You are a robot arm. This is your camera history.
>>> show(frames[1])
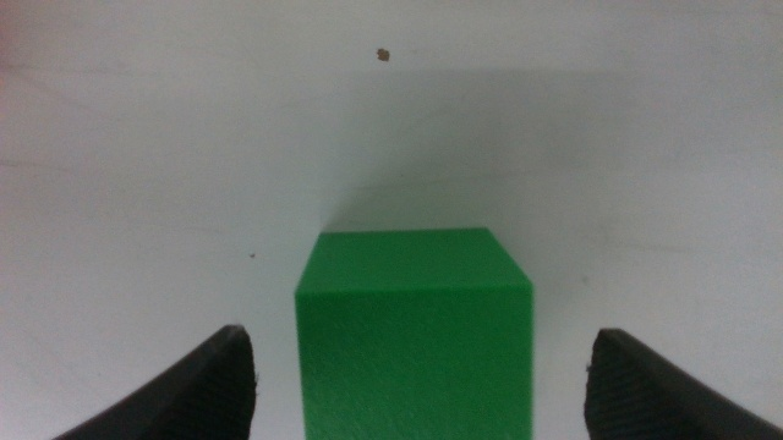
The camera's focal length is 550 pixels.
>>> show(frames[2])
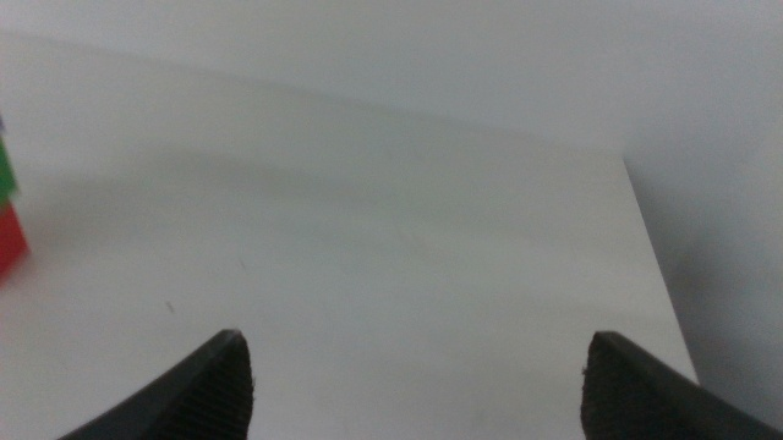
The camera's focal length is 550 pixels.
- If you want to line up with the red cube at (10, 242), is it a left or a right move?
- left
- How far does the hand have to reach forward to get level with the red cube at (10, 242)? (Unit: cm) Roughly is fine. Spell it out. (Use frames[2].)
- twenty-three centimetres
